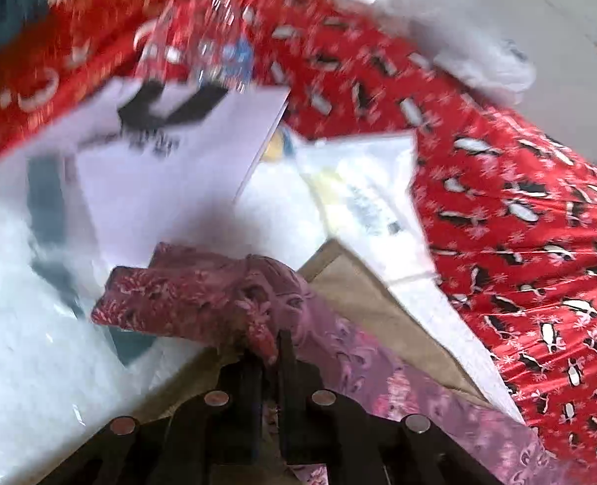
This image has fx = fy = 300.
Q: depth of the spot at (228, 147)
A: It's roughly 29.6 cm from the lens.
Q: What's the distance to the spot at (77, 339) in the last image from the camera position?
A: 14.6 cm.
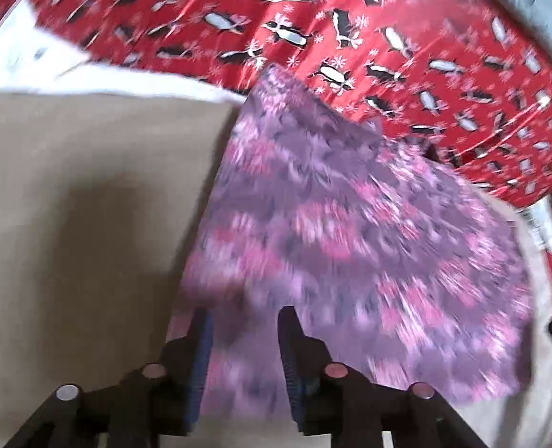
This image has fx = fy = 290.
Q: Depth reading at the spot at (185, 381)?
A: It's 7.1 cm away.
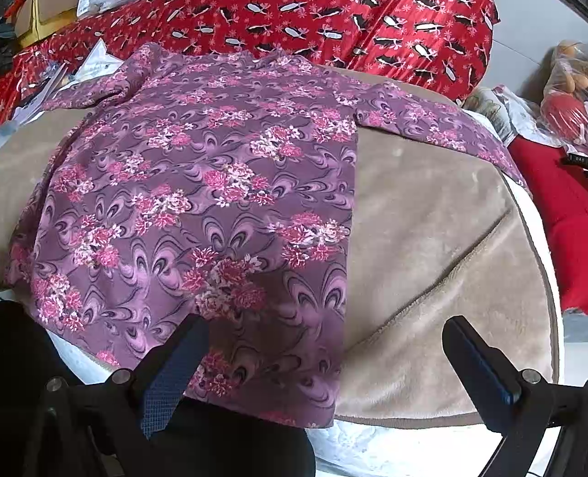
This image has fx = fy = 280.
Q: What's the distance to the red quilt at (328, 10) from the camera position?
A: About 43.4 cm.
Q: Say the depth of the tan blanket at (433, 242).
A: 23.3 cm.
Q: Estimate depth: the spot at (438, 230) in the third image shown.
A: Depth: 24.1 cm.
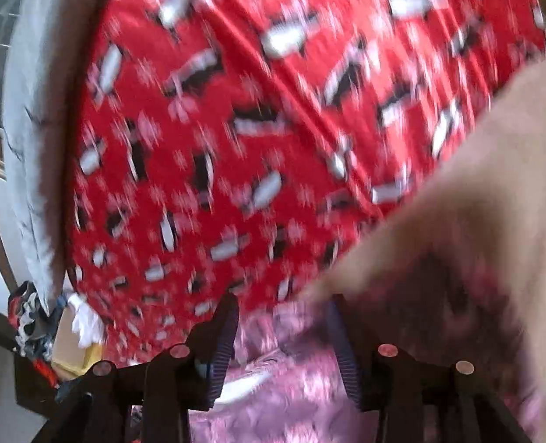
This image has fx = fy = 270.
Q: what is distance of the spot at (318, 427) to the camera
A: Around 14.2 cm.
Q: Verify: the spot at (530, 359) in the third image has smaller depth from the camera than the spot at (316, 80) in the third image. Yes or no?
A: Yes
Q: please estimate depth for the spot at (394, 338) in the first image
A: About 24.5 cm.
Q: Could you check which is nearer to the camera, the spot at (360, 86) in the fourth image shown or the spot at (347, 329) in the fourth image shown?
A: The spot at (347, 329) in the fourth image shown is nearer the lens.
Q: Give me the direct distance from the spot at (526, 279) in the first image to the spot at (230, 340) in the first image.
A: About 35.5 cm.
